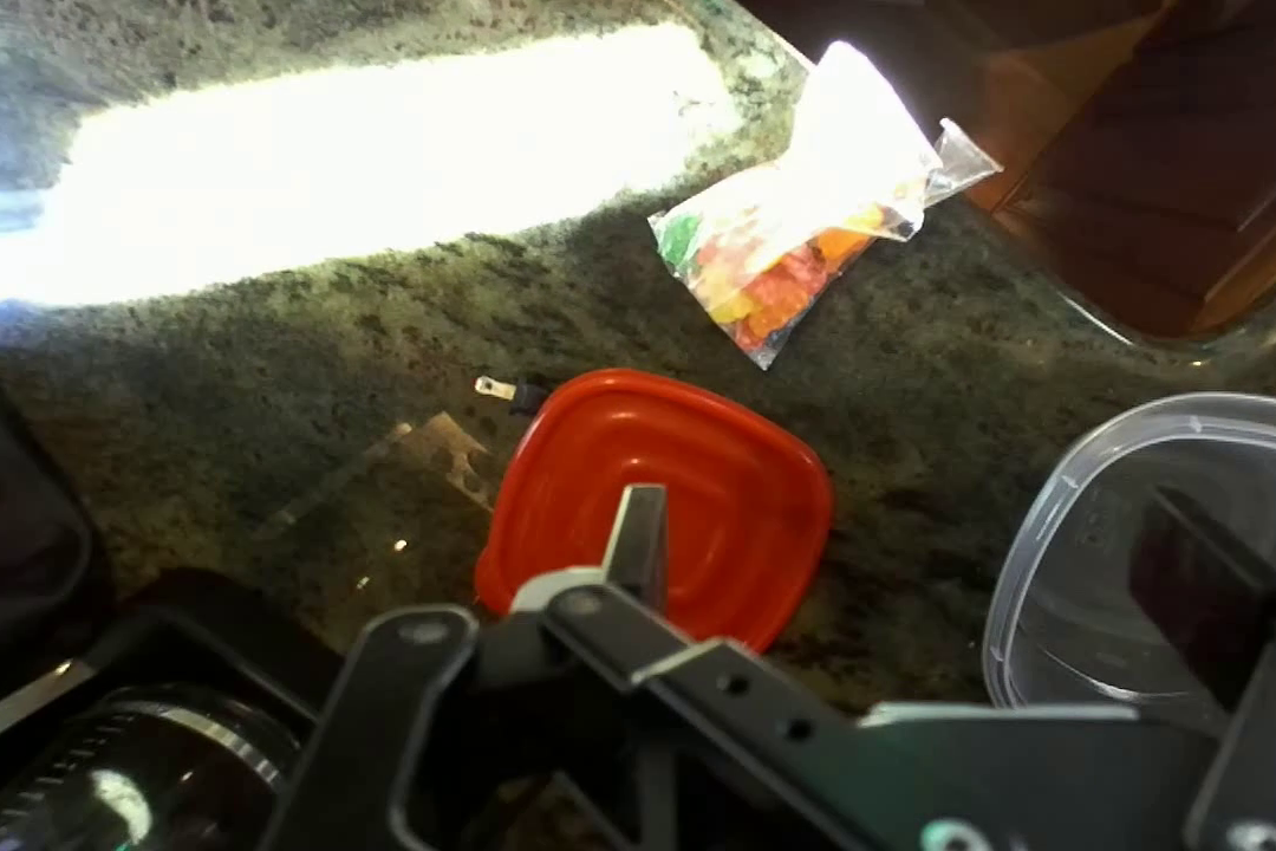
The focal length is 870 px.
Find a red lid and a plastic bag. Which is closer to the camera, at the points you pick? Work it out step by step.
Red lid: pixel (627, 427), depth ~ 41.0 cm
Plastic bag: pixel (759, 240), depth ~ 36.1 cm
Compare the depths: 36.1 < 41.0
Answer: plastic bag
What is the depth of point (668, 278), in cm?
40.4
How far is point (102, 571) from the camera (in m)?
0.496
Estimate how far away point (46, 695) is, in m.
0.432
